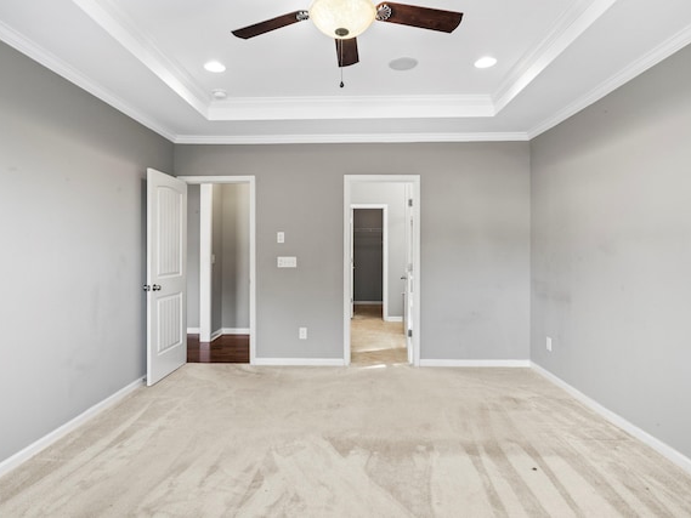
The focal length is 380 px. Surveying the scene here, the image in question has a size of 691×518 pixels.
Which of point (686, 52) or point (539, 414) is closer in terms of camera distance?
point (686, 52)

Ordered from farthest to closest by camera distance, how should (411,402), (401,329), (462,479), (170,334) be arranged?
(401,329) → (170,334) → (411,402) → (462,479)

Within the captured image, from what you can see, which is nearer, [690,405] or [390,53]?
[690,405]

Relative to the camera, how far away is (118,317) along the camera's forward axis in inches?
123

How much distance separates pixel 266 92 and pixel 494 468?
3.33 meters

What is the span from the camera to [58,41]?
87.5 inches

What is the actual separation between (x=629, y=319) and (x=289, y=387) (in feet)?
8.89

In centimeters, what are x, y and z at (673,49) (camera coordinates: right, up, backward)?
(193, 124, -234)

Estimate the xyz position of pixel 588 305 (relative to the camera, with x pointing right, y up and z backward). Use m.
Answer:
(1.97, -0.37, -3.19)

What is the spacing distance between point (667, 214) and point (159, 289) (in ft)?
12.8

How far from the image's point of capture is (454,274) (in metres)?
4.16

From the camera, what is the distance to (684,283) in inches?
90.7

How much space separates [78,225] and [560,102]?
389 centimetres

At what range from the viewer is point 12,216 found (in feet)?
7.02

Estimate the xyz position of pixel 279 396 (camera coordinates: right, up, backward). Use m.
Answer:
(-0.57, -1.18, -3.30)

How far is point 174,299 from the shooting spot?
3831 millimetres

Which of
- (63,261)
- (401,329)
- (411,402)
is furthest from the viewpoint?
(401,329)

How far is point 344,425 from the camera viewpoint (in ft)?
9.08

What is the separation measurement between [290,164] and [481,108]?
6.48 ft

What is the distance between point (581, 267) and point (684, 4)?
1.88m

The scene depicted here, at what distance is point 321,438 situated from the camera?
2560 millimetres

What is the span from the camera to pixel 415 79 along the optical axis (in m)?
3.20
